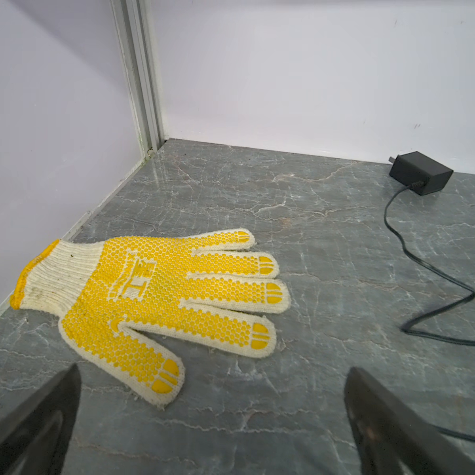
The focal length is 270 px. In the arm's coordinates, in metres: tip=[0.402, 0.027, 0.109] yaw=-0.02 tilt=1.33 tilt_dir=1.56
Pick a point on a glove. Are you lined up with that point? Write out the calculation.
Glove: pixel (149, 304)
Going straight down, the gripper lands at: (209, 461)
Offset right in the picture ≈ -0.048 m
Offset up in the picture ≈ 0.098 m
Picture right, in the arm's axes = (cos(yaw), sin(yaw)) = (cos(-0.02), sin(-0.02)) = (1.000, -0.020)
Picture up, in the arm's axes = (-sin(yaw), cos(yaw)) = (0.020, 1.000)
Move = offset right * picture right + offset up * picture up = -0.048 * (1.000, -0.020) + 0.098 * (0.020, 1.000) = (-0.046, 0.099) m
New position = tip + move = (0.402, 0.027) + (-0.046, 0.099) = (0.356, 0.126) m
Distance to move = sqrt((-0.046)^2 + 0.099^2) = 0.109 m
Lined up (within 0.02 m)? 0.109 >= 0.02, so no
